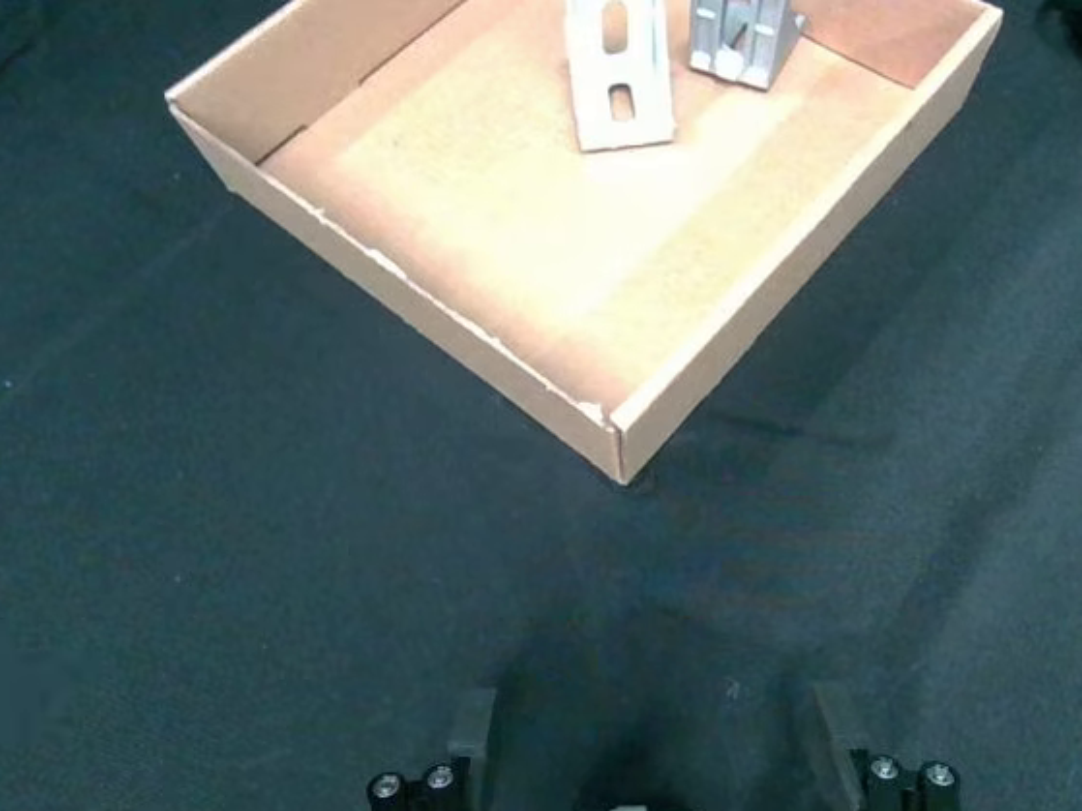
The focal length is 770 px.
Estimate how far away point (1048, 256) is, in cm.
26.1
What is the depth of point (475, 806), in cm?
13.4
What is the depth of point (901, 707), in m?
0.206
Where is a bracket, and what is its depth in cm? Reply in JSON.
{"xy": [742, 39], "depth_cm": 28.1}
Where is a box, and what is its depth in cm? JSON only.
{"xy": [397, 130], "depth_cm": 29.6}
